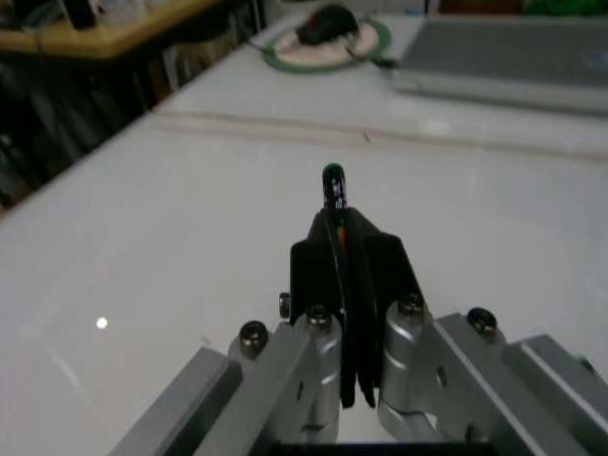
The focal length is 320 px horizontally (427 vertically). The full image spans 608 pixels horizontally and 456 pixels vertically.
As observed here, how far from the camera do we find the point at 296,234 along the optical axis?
0.869ft

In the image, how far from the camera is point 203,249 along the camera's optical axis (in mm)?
268

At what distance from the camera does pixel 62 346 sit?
0.742 ft

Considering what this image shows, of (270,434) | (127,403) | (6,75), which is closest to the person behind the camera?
(270,434)

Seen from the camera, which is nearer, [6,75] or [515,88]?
[515,88]

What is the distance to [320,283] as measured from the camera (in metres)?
0.10

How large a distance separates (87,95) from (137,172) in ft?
5.13

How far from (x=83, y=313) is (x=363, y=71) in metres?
0.39

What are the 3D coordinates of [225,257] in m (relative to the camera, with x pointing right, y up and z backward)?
(-0.064, -0.018, -0.259)

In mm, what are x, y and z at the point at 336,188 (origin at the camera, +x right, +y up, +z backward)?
(13, 13, -135)

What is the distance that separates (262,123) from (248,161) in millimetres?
66

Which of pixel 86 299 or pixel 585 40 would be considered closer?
pixel 86 299

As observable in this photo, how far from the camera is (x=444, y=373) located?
7.7cm

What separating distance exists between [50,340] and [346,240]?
0.767 ft

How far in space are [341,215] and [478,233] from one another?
15.8cm

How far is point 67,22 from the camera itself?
1076mm

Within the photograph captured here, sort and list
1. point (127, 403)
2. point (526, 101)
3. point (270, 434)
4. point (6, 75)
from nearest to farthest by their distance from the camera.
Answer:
point (270, 434) → point (127, 403) → point (526, 101) → point (6, 75)

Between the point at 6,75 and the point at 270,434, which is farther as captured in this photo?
the point at 6,75

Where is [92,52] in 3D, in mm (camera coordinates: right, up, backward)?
(-584, 364, -877)

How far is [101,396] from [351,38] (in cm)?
50.4

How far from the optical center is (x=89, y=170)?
375mm

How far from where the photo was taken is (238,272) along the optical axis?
0.810 ft

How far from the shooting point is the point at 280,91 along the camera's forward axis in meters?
0.45
